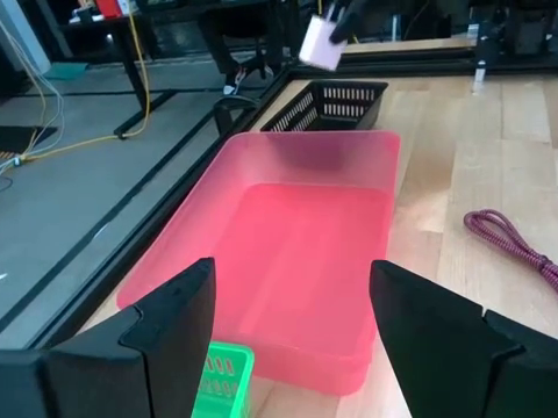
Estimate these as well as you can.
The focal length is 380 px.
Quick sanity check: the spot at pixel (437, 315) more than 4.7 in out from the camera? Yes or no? no
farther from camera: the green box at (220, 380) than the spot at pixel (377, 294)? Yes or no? yes
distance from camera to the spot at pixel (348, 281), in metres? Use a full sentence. From the lens, the spot at pixel (348, 281) is about 0.336 m away.
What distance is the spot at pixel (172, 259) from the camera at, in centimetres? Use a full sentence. The camera sees the spot at pixel (172, 259) at a depth of 32.9 cm.
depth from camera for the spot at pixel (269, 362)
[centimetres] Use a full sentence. Relative to the camera, the spot at pixel (269, 362) sits at a depth of 24.9 cm.
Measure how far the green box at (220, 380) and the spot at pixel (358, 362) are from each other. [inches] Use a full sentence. In the real scene, the green box at (220, 380) and the spot at pixel (358, 362) are separated by 3.7 in, point to point.
